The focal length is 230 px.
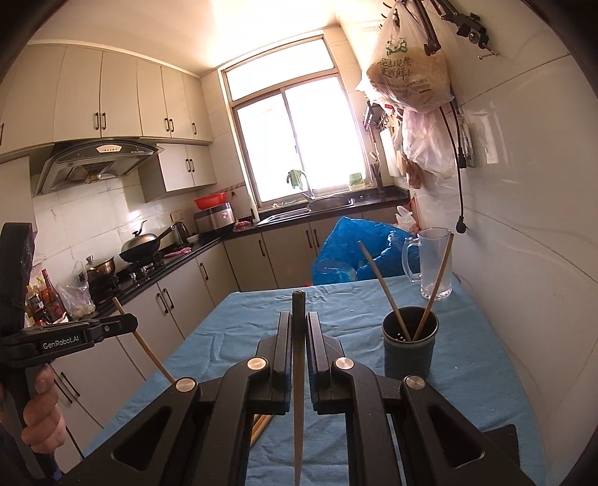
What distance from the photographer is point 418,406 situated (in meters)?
0.06

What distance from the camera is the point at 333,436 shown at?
0.761ft

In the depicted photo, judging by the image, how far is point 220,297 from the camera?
5.451 feet

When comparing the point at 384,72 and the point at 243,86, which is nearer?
the point at 384,72

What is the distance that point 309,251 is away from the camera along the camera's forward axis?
64.47 inches

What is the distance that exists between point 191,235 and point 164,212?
34.6 cm

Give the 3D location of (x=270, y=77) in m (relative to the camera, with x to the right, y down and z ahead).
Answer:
(-0.247, -1.846, 1.775)

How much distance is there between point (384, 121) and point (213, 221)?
1484 mm

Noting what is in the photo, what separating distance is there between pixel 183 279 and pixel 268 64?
2211 mm

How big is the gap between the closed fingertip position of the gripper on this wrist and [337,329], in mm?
360

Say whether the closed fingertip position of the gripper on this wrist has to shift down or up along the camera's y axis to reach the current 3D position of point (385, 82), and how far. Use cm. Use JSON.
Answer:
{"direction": "up", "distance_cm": 49.6}

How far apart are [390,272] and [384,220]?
875 mm

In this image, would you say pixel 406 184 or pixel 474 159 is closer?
pixel 474 159

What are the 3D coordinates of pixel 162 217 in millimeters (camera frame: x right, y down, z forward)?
(-1199, -377, 1809)

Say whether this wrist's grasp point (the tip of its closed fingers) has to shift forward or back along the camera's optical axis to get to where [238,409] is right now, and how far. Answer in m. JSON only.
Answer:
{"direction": "back", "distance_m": 0.071}

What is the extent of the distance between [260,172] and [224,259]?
97.8cm

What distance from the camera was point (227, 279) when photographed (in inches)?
69.92

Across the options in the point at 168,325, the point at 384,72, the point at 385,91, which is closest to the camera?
the point at 384,72

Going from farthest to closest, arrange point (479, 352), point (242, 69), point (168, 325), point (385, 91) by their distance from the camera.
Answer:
point (242, 69), point (168, 325), point (385, 91), point (479, 352)

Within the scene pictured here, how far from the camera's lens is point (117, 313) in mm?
837

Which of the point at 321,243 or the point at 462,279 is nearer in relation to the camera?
the point at 462,279

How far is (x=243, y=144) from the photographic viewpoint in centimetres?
209.3

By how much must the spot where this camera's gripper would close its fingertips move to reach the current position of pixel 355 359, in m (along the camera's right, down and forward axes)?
(0.105, 0.139, 0.236)

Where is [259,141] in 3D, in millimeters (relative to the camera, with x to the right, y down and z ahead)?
(-355, -1180, 2058)

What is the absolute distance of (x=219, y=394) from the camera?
2.52 inches

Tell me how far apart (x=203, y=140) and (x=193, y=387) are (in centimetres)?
234.2

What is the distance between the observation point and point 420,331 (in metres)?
0.28
